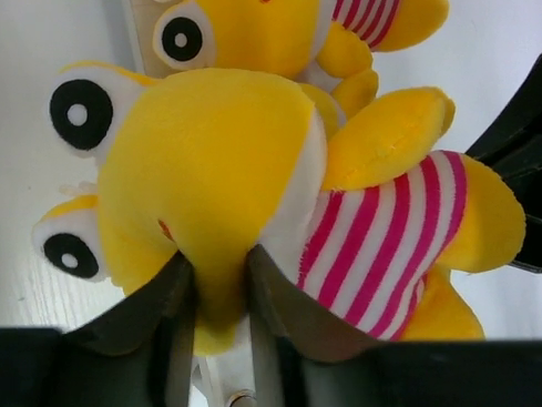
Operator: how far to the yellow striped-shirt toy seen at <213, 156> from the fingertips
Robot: 42 mm.
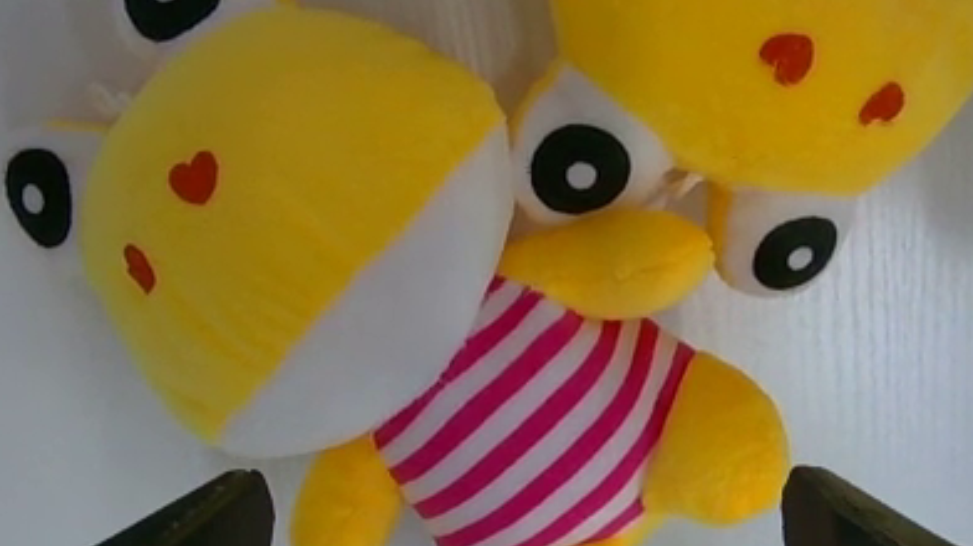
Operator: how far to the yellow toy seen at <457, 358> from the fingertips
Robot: 86 mm.
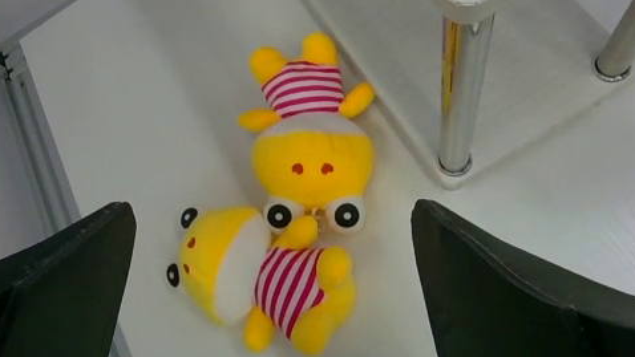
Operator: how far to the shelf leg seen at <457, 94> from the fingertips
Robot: 214 mm.
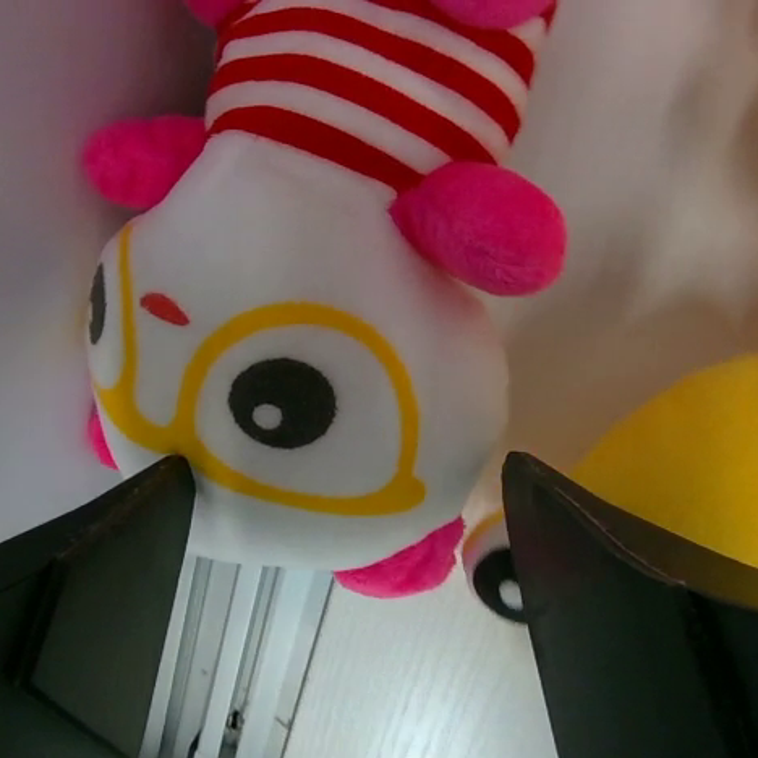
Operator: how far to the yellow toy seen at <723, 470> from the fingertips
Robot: 78 mm.
